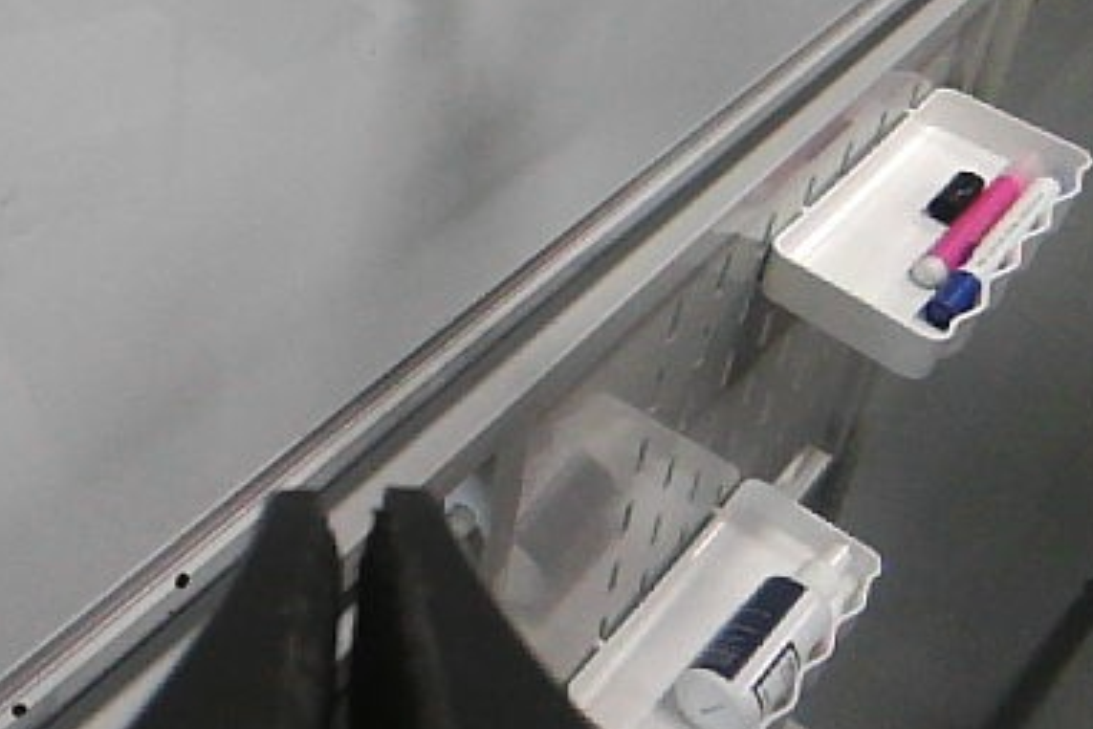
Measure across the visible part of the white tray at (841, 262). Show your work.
Physical span ≈ 8.8 cm
Opposite edges: (855, 167), (1003, 285)
Span in the image = √((1003 − 855)² + (285 − 167)²) = 189 px
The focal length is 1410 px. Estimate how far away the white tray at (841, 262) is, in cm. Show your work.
Depth = focal length × physical span ÷ span in the image = 1410 × 8.8 ÷ 189 = 65.7 cm
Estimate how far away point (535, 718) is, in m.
0.079
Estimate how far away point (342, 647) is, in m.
0.098
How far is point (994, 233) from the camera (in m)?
0.659
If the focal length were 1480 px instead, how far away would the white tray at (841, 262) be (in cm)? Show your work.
Depth = focal length × physical span ÷ span in the image = 1480 × 8.8 ÷ 189 = 68.9 cm
